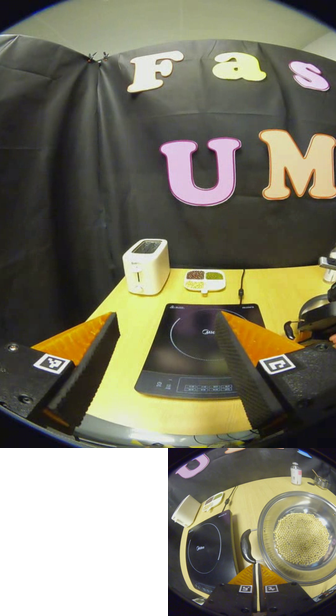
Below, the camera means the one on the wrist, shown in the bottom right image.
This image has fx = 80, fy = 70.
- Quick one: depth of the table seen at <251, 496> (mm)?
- 343 mm
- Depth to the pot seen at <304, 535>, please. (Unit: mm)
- 195 mm
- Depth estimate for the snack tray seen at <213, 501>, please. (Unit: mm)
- 421 mm
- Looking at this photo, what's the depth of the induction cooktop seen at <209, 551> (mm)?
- 214 mm
